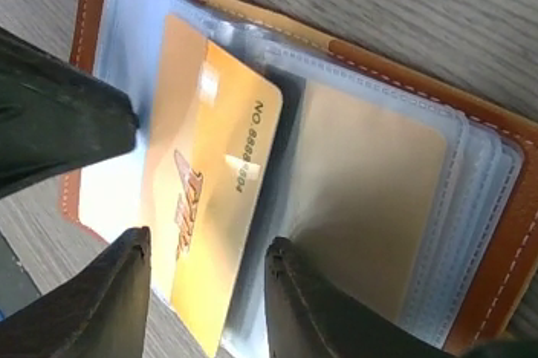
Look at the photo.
In which direction and by how much should the end effector translate sideways to align with the card holder at (477, 265)? (Unit: meters) Positive means right. Answer: 0.053
Along the approach direction, how far is the tan credit card at (216, 109) past the fingertips? (Unit: meters) Answer: 0.029
How far do I need to slide sideways to line up with the tan credit card at (216, 109)? (Unit: meters) Count right as positive. Answer: 0.003
